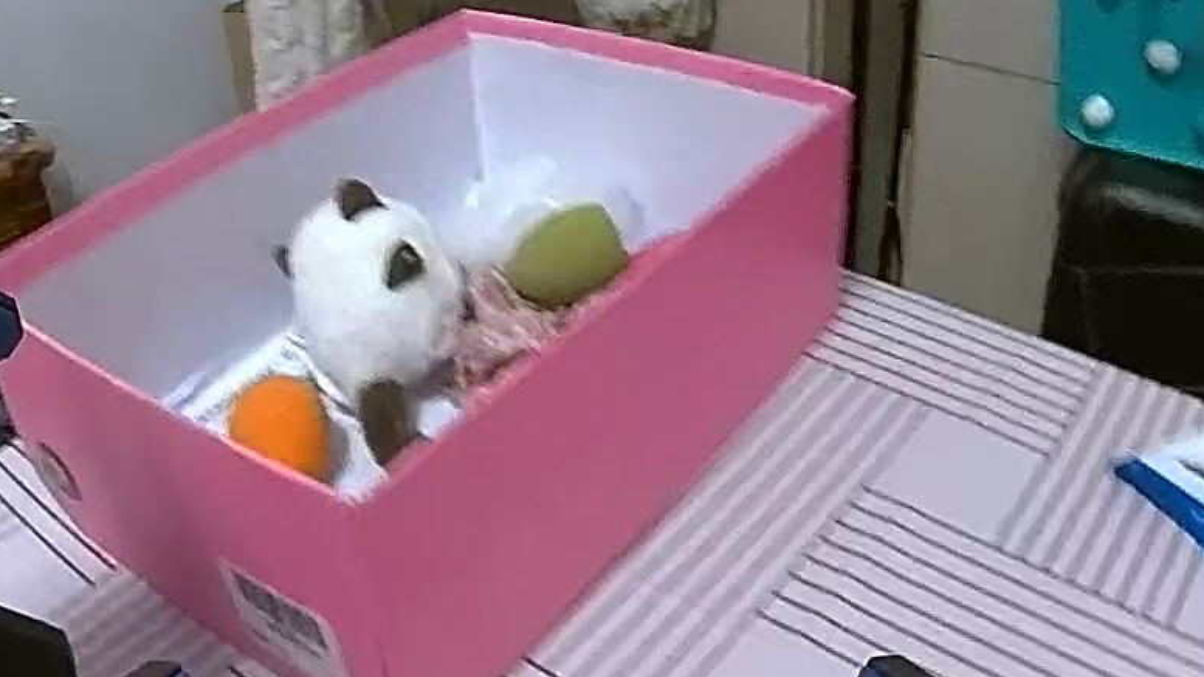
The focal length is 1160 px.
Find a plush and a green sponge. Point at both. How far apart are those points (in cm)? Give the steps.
Plush: at (381, 298), depth ≈ 43.7 cm
Green sponge: at (571, 256), depth ≈ 45.7 cm
Offset in the image plane ≈ 7.5 cm
Depth offset = 45.7 - 43.7 = 2.0 cm
Distance = sqrt(offset in the image plane^2 + depth offset^2) = sqrt(7.5^2 + 2.0^2) = 7.8 cm
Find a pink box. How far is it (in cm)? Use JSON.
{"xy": [399, 604], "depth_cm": 30.1}
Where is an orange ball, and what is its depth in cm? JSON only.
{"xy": [278, 415], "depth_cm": 42.4}
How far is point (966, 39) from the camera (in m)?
1.067
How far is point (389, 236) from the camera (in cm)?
44.0
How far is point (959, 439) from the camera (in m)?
0.435
